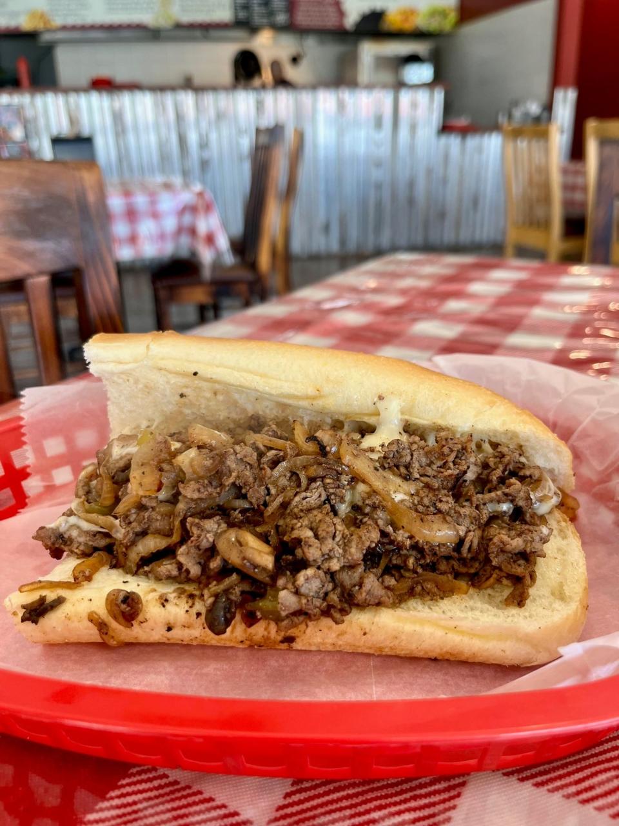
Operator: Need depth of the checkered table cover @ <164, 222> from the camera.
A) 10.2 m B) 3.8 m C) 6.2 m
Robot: B) 3.8 m
